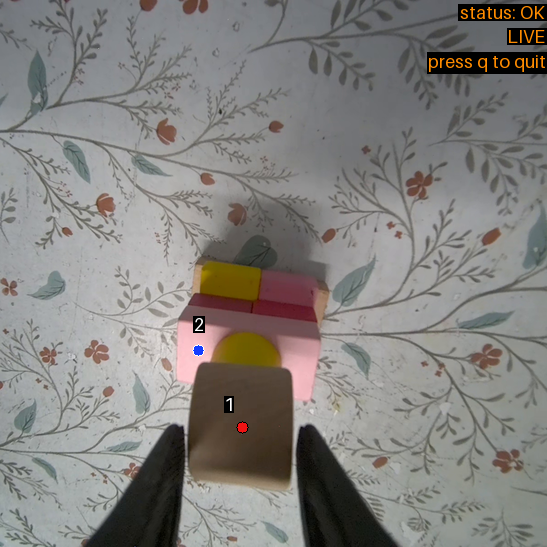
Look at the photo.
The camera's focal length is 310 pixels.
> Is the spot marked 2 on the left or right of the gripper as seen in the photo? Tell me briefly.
Confirmed: left.
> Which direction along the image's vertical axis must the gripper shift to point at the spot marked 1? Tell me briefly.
Up in the wrist-cam view.
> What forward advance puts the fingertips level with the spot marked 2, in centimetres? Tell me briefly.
Around 4.1 cm forward.
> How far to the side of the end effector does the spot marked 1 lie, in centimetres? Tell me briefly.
Looks like 0.1 cm to the right.
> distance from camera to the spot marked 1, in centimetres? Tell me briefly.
Around 8.4 cm.
